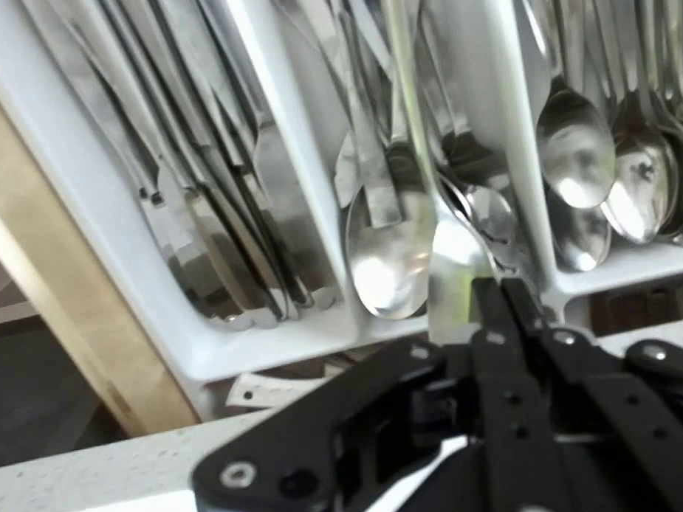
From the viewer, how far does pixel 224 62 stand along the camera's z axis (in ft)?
0.95

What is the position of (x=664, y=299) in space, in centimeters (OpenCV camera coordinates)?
(20.5, 2.8, 32.6)

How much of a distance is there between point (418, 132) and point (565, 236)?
0.350 feet

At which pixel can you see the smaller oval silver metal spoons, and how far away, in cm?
[574, 144], 29.2 cm

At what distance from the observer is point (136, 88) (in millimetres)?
298

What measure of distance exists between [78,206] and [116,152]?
4.1 centimetres

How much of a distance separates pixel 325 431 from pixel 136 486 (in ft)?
0.62

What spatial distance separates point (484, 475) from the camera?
7.7 centimetres

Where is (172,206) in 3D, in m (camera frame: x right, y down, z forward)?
(-0.099, -0.029, 0.333)

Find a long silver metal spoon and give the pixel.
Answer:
[455,242]

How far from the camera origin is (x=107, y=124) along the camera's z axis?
315 millimetres

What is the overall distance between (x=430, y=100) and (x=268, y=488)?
9.51 inches

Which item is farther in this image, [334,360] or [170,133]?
[334,360]

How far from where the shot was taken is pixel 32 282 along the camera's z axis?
0.28 m

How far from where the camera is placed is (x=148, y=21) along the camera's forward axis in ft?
0.93

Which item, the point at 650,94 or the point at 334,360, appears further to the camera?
the point at 334,360

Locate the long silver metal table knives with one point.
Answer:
(289,187)

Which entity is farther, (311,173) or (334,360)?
(334,360)

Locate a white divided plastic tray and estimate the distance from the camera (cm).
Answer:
(664,270), 30.2 cm

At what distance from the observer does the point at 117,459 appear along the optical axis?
0.27 meters

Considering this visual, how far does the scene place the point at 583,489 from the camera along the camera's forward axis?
79 millimetres
